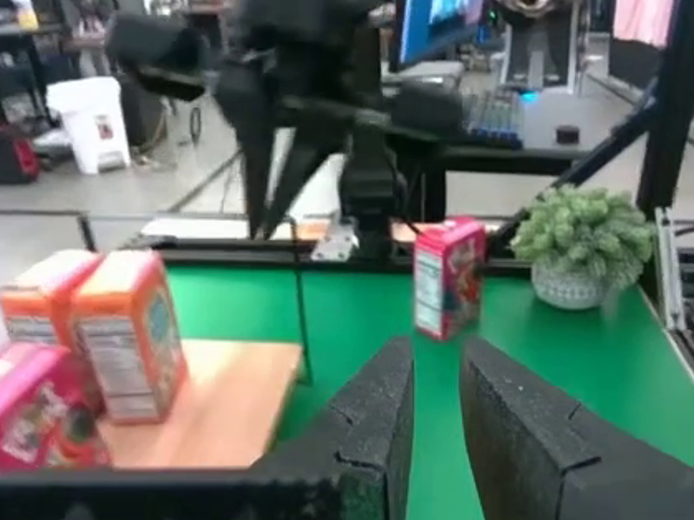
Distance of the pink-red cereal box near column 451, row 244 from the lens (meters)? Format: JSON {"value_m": 0.561}
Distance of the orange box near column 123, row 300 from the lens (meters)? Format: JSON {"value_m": 0.385}
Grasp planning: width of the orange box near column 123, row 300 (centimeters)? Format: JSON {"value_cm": 7.2}
